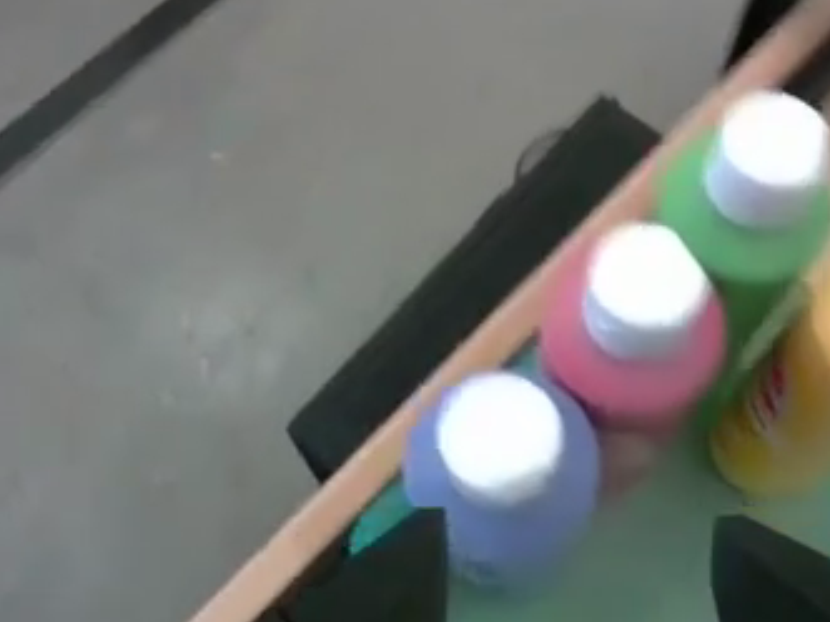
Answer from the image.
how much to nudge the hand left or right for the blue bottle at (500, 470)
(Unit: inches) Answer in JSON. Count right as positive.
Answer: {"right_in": -0.5}
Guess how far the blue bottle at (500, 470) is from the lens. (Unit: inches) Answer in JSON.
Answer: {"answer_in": 7.0}
